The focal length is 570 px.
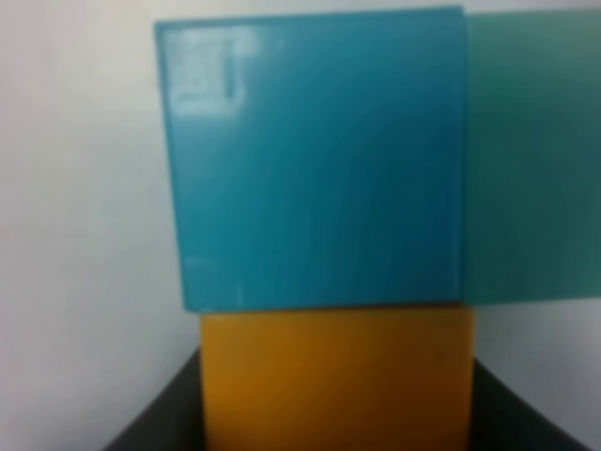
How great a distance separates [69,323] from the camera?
4.91 inches

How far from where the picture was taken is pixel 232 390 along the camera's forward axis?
0.298 ft

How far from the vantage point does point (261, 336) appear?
8.9cm

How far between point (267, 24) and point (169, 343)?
0.253ft

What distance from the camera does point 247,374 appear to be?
90 mm

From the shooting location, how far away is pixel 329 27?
0.252 feet

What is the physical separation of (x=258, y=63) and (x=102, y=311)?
0.238 ft

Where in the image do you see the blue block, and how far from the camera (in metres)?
(315,170), 0.082 metres

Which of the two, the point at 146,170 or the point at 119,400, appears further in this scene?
the point at 146,170

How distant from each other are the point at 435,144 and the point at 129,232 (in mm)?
69

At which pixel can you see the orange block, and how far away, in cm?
(336, 377), 9.0 cm

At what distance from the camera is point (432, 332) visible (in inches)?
3.52

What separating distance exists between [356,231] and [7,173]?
76 mm

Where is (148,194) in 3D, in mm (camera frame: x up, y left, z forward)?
(7, 32, 120)

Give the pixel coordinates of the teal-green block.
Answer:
[531, 160]

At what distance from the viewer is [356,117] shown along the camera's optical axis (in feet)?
0.264

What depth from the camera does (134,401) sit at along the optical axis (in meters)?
0.103

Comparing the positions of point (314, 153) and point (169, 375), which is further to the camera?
point (169, 375)

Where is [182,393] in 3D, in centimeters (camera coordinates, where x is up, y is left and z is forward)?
(-2.8, 2.0, 9.8)
